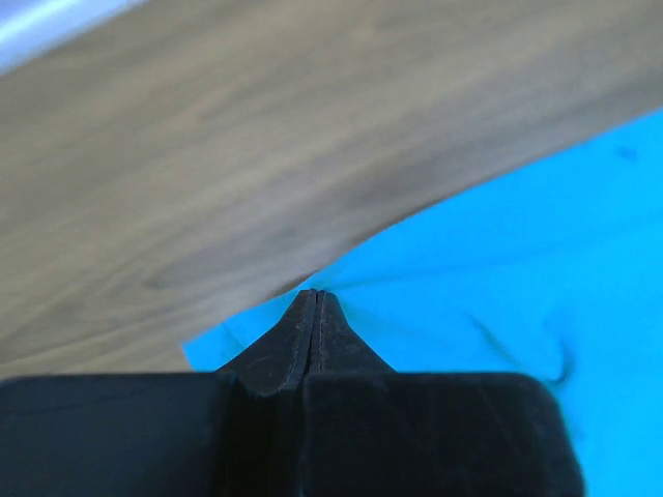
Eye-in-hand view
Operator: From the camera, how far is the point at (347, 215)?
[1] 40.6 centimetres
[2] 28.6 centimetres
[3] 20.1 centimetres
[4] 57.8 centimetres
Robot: [3] 20.1 centimetres
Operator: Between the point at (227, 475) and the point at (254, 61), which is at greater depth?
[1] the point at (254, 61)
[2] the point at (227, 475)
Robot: [1] the point at (254, 61)
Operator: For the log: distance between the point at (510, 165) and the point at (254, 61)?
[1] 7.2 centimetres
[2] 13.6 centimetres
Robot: [2] 13.6 centimetres
